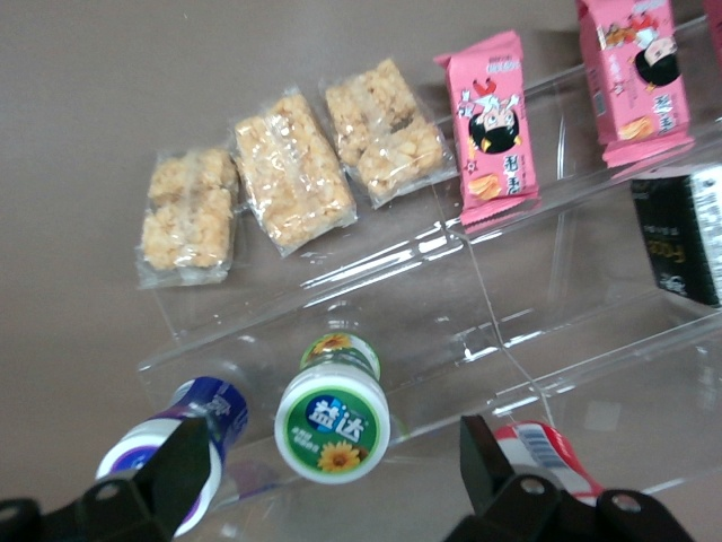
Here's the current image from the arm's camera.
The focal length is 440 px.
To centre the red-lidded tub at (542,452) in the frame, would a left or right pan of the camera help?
right
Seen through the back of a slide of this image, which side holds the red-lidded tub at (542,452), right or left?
left
